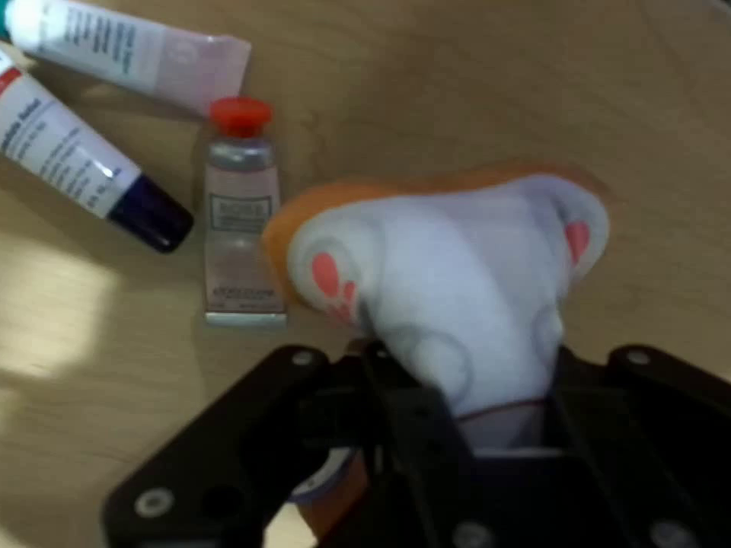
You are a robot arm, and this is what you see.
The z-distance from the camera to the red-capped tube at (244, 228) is 17.3 cm.
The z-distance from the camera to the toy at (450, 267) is 12.9 cm.
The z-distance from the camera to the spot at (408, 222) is 13.5 cm.
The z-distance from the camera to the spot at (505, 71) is 17.4 cm.
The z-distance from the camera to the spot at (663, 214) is 20.3 cm.
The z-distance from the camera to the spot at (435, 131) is 18.1 cm.
